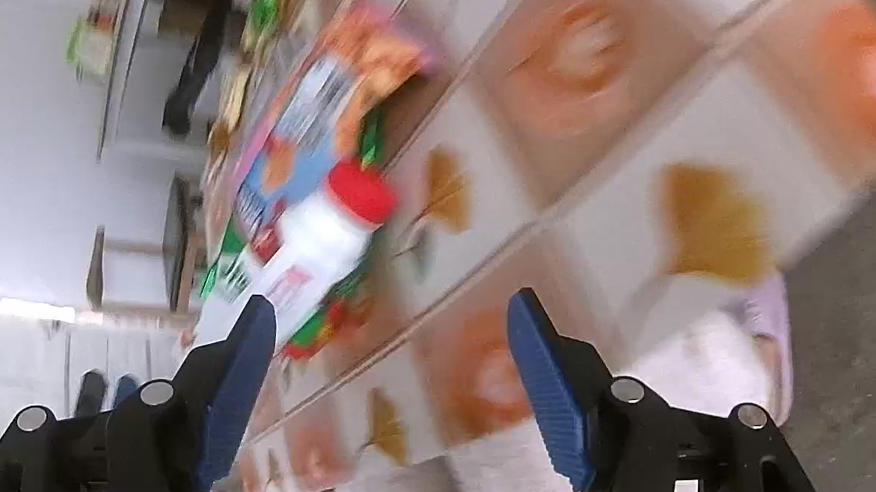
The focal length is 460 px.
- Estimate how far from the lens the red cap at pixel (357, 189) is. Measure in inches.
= 9.2
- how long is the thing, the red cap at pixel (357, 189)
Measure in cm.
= 3.9
